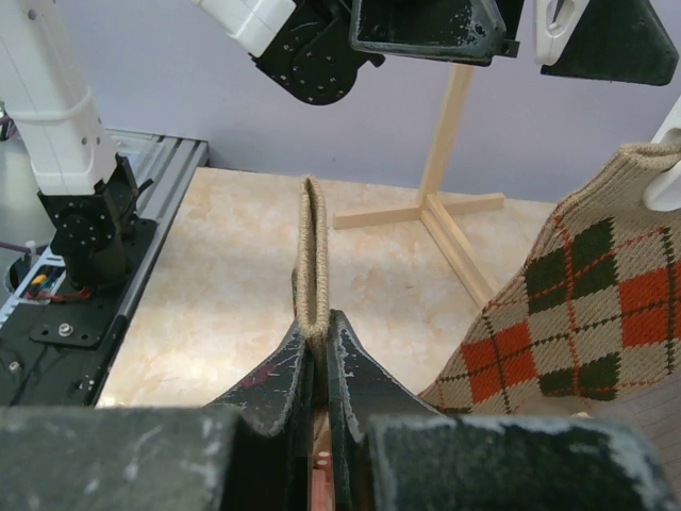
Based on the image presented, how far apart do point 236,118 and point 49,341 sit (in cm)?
42.8

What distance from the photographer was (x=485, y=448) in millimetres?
32

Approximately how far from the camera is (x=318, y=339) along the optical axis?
11.6cm

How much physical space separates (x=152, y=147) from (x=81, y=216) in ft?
1.08

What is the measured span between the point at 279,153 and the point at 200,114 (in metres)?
0.14

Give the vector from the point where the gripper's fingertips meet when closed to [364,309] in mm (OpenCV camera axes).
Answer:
(34, 42, 400)

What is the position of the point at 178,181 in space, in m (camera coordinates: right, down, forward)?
(-0.240, -0.109, 0.678)

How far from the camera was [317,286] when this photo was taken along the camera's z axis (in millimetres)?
127

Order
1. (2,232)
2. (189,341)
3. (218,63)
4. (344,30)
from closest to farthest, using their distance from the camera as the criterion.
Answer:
(344,30), (189,341), (2,232), (218,63)

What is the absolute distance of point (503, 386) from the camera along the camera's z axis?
21.5 centimetres

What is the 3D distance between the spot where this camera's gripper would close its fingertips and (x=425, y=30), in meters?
0.13

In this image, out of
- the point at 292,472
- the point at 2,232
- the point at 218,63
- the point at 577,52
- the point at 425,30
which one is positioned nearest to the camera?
the point at 292,472

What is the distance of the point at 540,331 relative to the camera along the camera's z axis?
189mm

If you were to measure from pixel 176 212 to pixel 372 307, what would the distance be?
0.30 meters

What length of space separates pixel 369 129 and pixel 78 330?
19.56 inches

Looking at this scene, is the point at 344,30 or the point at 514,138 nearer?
the point at 344,30

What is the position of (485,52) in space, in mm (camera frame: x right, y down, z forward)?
(52, -73, 166)

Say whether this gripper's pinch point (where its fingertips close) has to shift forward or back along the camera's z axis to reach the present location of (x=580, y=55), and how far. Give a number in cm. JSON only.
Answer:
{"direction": "forward", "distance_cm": 8.3}

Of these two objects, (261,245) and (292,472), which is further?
(261,245)

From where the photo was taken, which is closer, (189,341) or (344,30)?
(344,30)

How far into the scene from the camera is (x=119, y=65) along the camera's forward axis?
0.68m

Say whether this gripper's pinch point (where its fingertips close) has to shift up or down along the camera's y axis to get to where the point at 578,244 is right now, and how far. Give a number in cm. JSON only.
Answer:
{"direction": "up", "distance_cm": 2.5}

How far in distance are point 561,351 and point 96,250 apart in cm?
44.4

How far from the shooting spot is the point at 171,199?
2.125 feet

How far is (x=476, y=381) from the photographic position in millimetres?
217

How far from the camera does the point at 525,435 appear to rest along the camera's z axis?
0.03m

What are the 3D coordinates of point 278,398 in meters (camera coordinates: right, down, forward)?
(-0.011, 0.025, 0.081)
